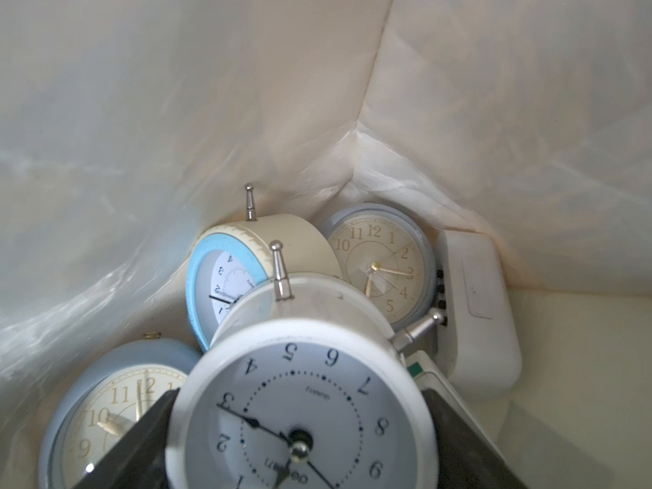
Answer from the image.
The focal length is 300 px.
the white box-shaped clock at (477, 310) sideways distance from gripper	Right by 3.8 in
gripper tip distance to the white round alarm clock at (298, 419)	0.5 in
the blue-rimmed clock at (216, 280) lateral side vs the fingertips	Left
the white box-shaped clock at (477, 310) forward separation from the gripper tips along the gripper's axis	2.8 in
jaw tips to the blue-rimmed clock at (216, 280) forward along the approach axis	2.9 in
